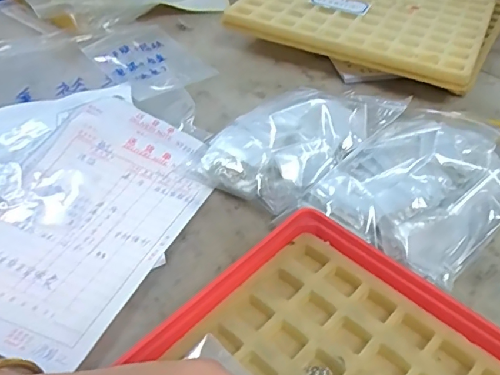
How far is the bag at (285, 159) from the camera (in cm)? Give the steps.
Opposite edges: (189, 169), (409, 98)
Real span ≈ 18.8 cm
Apparent span = √((409 − 189)² + (169 − 98)²) = 231 px
Focal length ≈ 470 px
Distance from the camera = focal length × real span / apparent span = 470 × 18.8 / 231 = 38.3 cm
